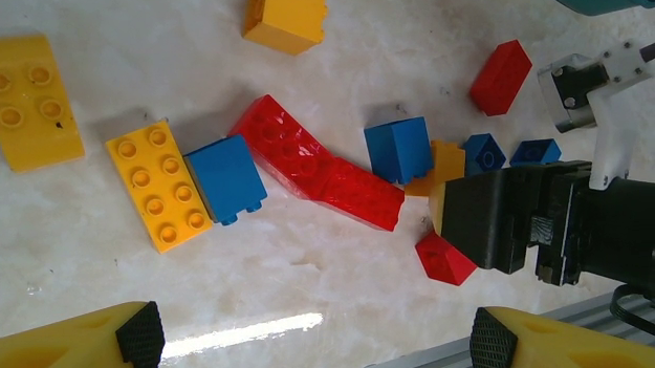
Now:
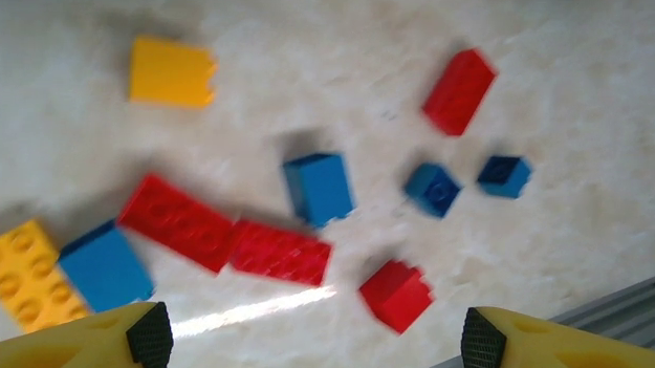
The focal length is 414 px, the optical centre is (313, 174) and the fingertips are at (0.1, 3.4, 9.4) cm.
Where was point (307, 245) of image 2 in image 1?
[385, 188]
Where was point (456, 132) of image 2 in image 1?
[501, 111]
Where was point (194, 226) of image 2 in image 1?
[294, 153]
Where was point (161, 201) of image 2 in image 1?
[272, 123]
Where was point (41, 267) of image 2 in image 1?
[169, 164]
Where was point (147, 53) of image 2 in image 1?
out of view
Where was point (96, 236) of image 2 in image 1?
[220, 141]
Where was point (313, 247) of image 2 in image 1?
[390, 191]
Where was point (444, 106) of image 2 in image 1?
[492, 86]
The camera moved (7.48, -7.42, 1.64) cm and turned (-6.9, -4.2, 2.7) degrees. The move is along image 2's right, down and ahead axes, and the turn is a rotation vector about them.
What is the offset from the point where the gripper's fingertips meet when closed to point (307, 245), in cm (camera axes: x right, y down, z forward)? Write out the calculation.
In image 1: (385, 188)
Lens distortion: small
Without the rotation = (385, 188) rotated by (6.9, 4.2, -2.7) degrees = (416, 134)
Disparity in y = 134 - 245 = -111 px
Pixels from centre = 134 - 174 = -40 px
Depth = (focal length * move down - pixels from centre * move ahead) / disparity = (414 * (-7.42) - (-40) * 1.64) / (-111) = (-3071.88 - (-65.6)) / (-111) = -3006.28 / (-111) = 27.1 cm
Right of the camera = (x - centre x) * depth / focal length = (307 - 313) * 27.1 / 414 = -0.4 cm
Down from the camera = (y - centre y) * depth / focal length = (245 - 174) * 27.1 / 414 = 4.6 cm
Offset = (right, down, depth) - fingertips = (-0.4, 4.6, 27.1) - (0.1, 3.4, 9.4) = (-0.5, 1.2, 17.7) cm
Between the fingers? no
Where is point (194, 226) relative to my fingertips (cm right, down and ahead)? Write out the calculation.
In image 1: (294, 153)
Lens distortion: small
Without the rotation = (294, 153) rotated by (6.9, 4.2, -2.7) degrees = (322, 103)
Disparity in x = 322 - 194 = 128 px
Pixels from centre = 322 - 313 = 9 px
Depth = (focal length * move right - pixels from centre * move ahead) / disparity = (414 * 7.48 - 9 * 1.64) / 128 = (3096.72 - 14.76) / 128 = 3081.96 / 128 = 24.1 cm
Right of the camera = (x - centre x) * depth / focal length = (194 - 313) * 24.1 / 414 = -6.9 cm
Down from the camera = (y - centre y) * depth / focal length = (226 - 174) * 24.1 / 414 = 3.0 cm
Offset = (right, down, depth) - fingertips = (-6.9, 3.0, 24.1) - (0.1, 3.4, 9.4) = (-7.0, -0.4, 14.7) cm
Between the fingers? no
